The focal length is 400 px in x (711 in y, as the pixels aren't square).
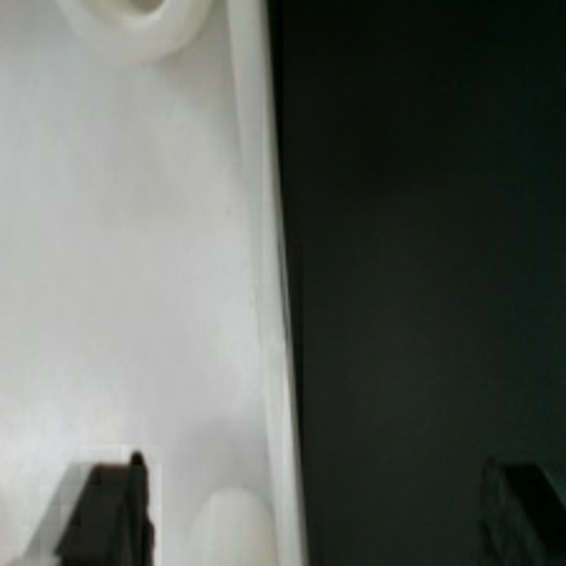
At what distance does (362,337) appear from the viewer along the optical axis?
13.0 centimetres

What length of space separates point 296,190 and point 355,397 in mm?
45

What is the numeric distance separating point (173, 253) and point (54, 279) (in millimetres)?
37

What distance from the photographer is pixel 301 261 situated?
12.5cm

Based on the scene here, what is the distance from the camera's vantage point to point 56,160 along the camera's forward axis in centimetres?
11.6

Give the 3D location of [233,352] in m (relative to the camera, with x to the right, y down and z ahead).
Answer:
(-0.018, 0.014, 0.131)

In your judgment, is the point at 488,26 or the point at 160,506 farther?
the point at 160,506

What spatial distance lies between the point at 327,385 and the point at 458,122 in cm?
6.1

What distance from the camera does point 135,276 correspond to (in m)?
0.125

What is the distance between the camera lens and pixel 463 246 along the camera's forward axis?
12.5cm

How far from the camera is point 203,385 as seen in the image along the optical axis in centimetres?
13.3

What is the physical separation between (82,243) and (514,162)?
0.430 ft

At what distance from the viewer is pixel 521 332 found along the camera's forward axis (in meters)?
0.131

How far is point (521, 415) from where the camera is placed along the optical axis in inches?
5.42

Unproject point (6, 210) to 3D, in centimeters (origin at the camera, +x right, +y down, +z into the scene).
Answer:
(-8.4, -1.1, 11.9)

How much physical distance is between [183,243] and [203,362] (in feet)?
0.078

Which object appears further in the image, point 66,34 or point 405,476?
point 405,476

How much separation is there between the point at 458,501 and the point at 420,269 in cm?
5.4

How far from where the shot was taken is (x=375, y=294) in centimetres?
12.7

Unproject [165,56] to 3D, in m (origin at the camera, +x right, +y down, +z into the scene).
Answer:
(-0.034, -0.035, 0.111)

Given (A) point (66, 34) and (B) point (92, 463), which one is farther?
(B) point (92, 463)
